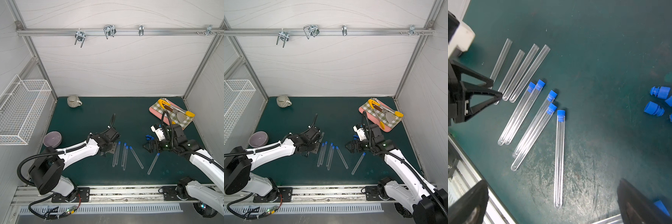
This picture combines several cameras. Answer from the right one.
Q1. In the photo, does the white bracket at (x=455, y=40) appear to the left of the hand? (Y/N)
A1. Y

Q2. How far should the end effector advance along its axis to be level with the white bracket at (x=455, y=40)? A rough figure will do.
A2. ~0.11 m

